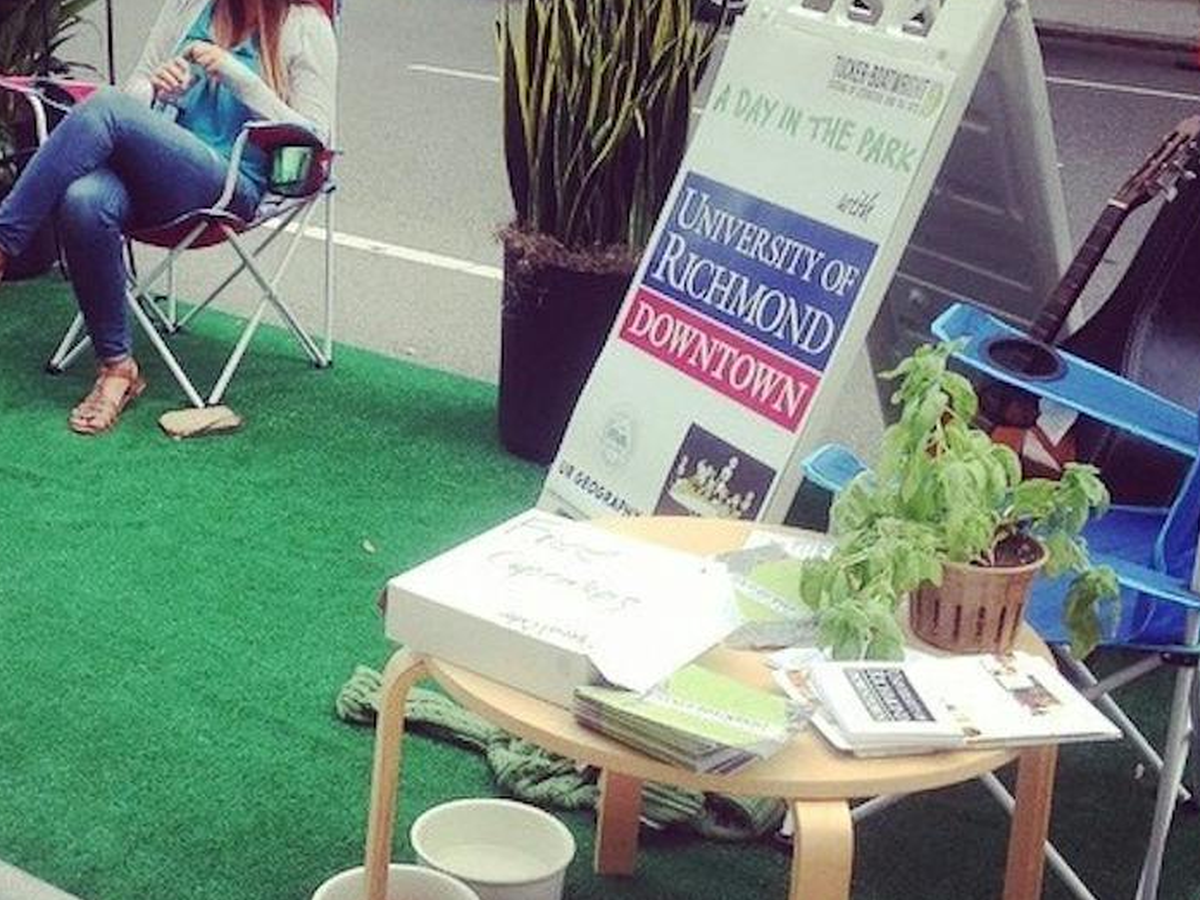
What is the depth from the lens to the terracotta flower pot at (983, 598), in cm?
291.4
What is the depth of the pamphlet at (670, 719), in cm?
263.7
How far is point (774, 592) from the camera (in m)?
3.06
